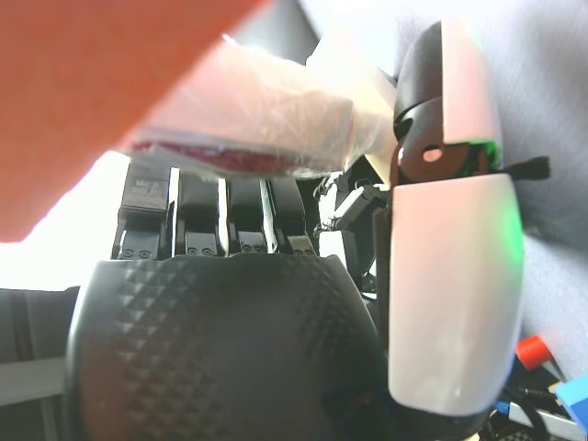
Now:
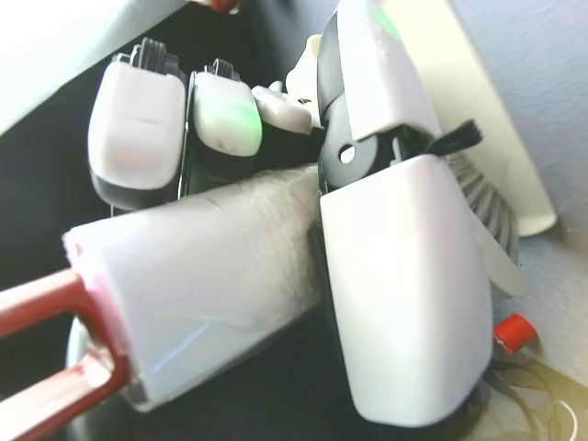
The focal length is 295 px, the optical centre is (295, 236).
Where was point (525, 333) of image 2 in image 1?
[538, 350]
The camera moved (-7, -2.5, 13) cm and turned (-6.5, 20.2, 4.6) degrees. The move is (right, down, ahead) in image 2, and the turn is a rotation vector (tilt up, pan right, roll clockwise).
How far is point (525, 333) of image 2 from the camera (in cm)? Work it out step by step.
Match in image 1: (538, 350)
Lens distortion: too large to triangulate
Depth ~ 27.7 cm
